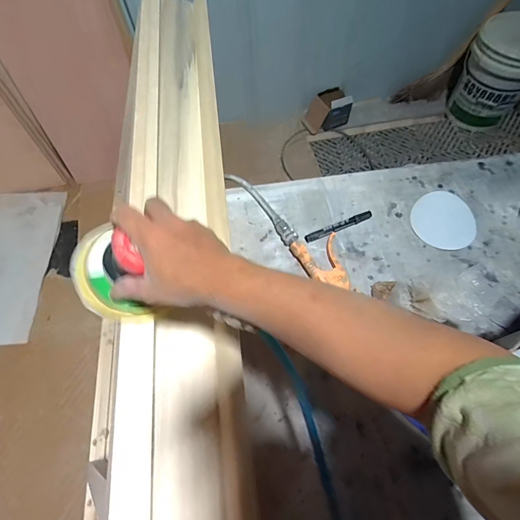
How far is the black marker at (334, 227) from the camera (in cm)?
60.8
